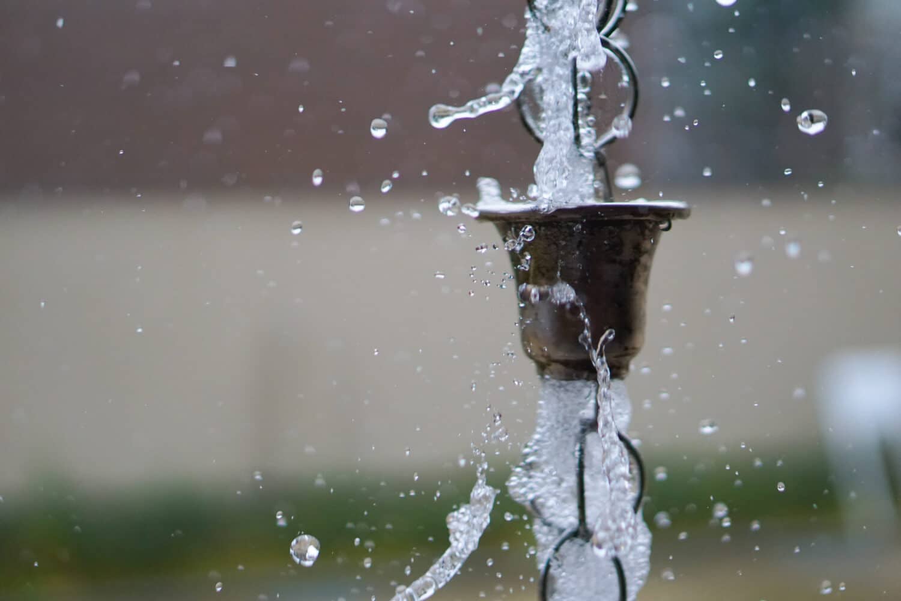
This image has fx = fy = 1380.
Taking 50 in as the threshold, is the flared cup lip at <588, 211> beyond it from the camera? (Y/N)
N
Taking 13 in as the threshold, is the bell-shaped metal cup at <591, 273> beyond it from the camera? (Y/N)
Y
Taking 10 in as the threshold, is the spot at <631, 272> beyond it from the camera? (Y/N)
Y
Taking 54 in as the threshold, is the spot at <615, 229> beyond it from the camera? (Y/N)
N
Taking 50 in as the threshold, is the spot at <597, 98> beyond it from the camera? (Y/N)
N
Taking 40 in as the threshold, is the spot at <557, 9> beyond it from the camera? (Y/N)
N
